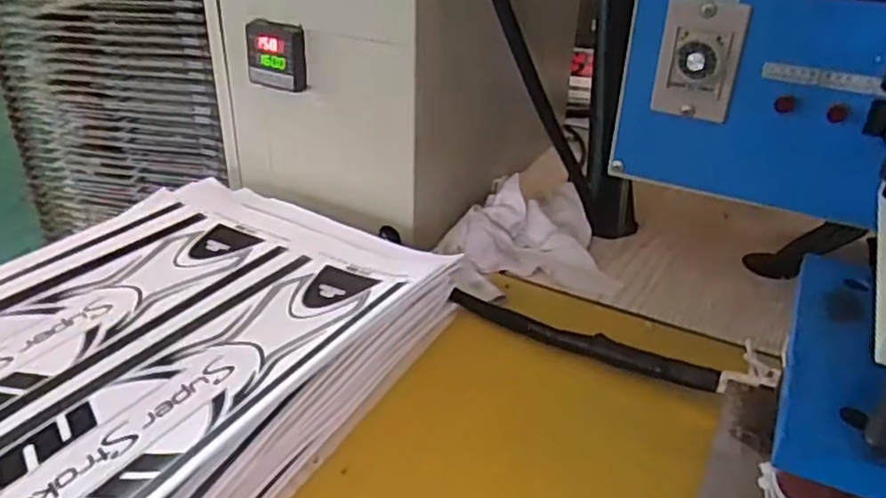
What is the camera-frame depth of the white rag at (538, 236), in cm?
66.6
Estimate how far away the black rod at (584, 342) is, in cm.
52.6
